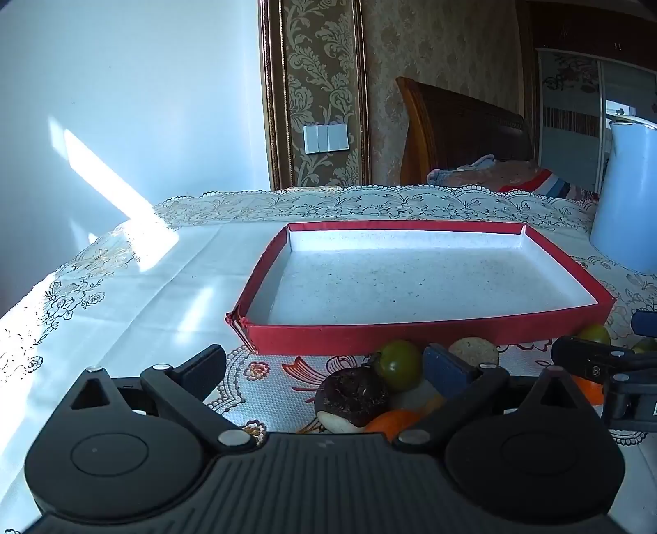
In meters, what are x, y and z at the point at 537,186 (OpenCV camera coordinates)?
(1.106, -0.451, 1.271)

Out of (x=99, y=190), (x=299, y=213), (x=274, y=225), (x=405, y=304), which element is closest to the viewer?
(x=405, y=304)

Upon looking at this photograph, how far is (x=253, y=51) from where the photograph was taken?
2.241ft

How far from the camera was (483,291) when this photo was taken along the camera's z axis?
0.269 metres

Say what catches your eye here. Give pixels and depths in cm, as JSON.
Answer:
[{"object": "red tray", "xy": [410, 330], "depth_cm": 19.0}, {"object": "dark fruit", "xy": [351, 396], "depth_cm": 15.6}, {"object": "table", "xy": [164, 295], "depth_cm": 29.2}, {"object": "green fruit", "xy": [399, 364], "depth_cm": 17.1}]

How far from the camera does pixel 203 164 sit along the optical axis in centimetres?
78.5

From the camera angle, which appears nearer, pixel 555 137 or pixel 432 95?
pixel 432 95

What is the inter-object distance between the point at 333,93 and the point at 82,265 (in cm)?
86.7

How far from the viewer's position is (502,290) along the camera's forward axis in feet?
0.882

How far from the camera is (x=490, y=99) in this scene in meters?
1.631

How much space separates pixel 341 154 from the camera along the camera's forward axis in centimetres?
98.9

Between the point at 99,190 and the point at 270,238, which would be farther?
the point at 99,190

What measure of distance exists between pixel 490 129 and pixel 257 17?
150.4 cm

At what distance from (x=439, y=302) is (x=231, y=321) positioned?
7.01 inches

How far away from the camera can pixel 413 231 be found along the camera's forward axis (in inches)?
13.98

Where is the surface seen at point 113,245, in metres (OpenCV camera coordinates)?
(-0.364, -0.048, 0.439)

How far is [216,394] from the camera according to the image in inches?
7.21
